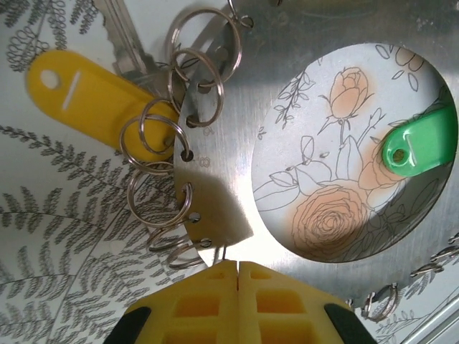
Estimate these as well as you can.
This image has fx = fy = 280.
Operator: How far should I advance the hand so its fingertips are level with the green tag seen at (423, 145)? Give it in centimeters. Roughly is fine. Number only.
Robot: 4
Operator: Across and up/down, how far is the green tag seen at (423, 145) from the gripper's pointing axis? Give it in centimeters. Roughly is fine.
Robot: right: 8; up: 3
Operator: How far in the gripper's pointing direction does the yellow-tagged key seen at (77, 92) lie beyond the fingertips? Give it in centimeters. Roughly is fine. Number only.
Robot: 2
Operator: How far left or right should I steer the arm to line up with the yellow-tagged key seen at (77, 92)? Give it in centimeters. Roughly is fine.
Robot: left: 5
